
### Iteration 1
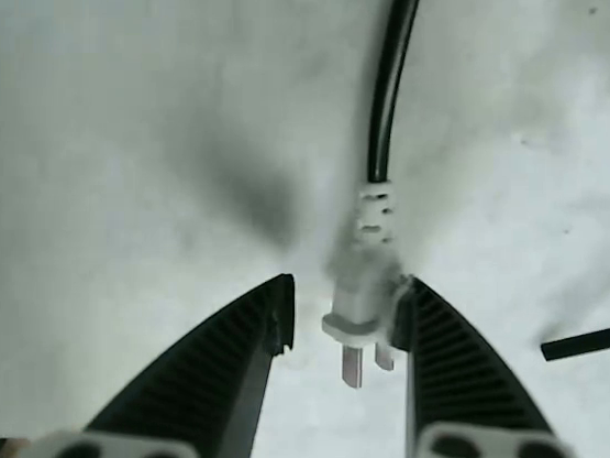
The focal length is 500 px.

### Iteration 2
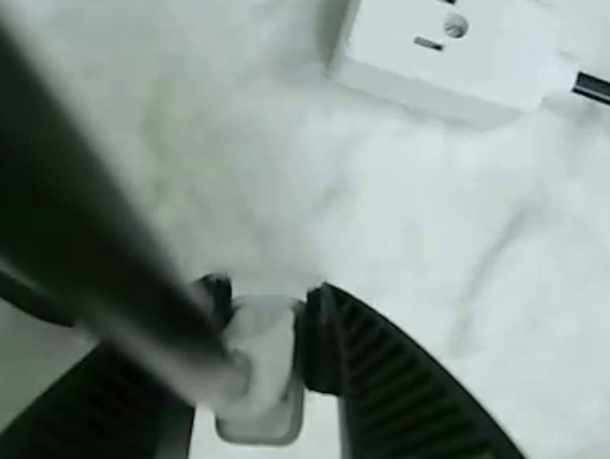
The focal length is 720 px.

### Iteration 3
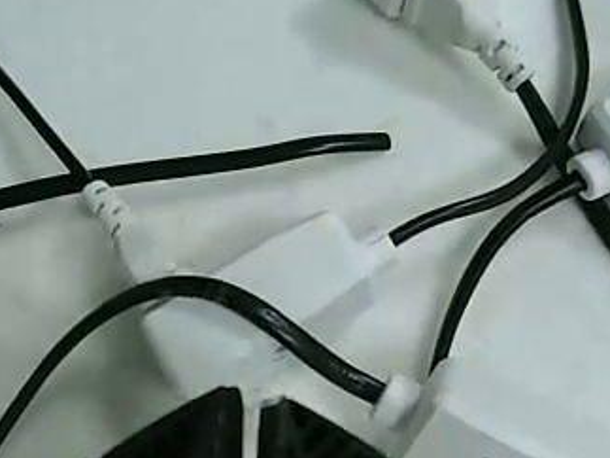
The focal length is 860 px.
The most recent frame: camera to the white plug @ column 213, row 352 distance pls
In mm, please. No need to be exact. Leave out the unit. 181
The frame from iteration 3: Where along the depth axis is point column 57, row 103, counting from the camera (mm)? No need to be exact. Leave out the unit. 242
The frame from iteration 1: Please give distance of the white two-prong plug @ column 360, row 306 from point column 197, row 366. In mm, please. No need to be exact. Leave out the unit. 43
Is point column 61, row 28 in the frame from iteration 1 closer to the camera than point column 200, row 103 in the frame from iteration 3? Yes.
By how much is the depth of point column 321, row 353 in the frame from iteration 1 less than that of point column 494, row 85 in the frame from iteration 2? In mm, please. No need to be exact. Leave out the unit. 23
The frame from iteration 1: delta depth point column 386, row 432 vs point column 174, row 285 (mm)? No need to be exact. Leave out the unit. 25
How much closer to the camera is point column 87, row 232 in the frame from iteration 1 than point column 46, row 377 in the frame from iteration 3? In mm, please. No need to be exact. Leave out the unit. 73
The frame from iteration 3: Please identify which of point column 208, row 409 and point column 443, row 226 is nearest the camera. point column 208, row 409
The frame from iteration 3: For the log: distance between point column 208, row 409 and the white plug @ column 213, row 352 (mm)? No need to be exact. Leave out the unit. 53
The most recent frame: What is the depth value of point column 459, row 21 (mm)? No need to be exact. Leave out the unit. 224
